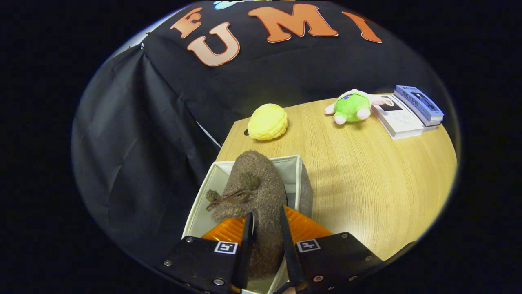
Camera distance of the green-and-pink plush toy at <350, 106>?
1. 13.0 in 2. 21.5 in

1.

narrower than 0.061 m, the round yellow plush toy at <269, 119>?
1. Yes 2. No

2.

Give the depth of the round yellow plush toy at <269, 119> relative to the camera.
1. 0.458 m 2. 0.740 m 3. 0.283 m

1.

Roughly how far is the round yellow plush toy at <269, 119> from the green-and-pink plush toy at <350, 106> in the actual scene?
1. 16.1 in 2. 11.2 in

2.

